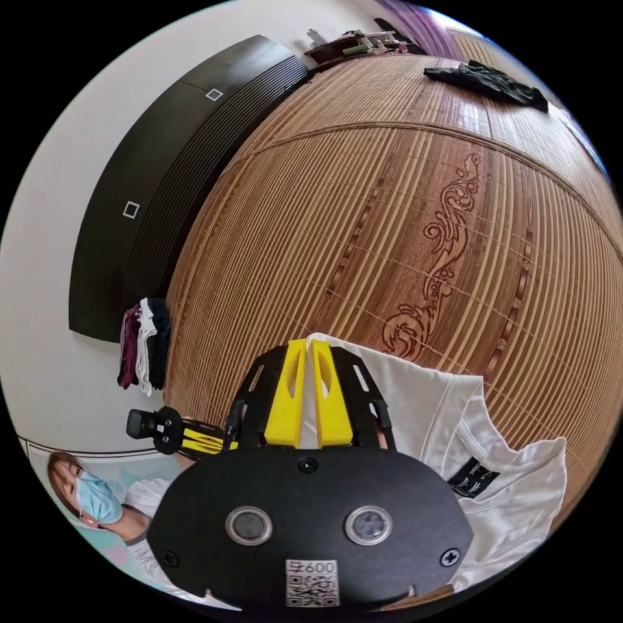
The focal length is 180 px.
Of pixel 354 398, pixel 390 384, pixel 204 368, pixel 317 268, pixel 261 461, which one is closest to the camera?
pixel 261 461

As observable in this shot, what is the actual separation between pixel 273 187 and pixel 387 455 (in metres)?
0.523

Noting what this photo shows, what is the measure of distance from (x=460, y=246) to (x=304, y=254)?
0.240 meters

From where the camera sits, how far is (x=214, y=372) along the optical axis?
0.431 m

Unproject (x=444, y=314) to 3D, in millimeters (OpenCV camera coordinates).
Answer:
(158, -5, 177)

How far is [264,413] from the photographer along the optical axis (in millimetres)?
67

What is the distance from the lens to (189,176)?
73.2 cm

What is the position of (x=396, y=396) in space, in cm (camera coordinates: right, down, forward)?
(10.5, 9.1, 18.9)

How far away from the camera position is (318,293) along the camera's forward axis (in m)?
0.282

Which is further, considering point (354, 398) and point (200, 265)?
point (200, 265)

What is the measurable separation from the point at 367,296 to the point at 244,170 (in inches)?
25.98

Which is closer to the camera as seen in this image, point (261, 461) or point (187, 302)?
point (261, 461)

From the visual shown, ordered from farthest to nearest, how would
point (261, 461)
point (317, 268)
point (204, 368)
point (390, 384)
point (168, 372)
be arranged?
point (168, 372)
point (204, 368)
point (317, 268)
point (390, 384)
point (261, 461)

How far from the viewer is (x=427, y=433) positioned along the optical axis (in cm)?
16.0

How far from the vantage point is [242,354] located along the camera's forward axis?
1.231ft

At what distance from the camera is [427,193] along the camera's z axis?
189 mm

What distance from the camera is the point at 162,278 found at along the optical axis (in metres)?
0.937

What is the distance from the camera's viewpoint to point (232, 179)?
56.4 centimetres

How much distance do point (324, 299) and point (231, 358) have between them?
26.5 cm

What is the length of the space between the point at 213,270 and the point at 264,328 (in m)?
0.303

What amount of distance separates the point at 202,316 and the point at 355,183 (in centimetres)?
53.1

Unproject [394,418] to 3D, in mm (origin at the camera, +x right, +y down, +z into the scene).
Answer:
(106, 121, 187)

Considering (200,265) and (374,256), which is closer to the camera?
(374,256)
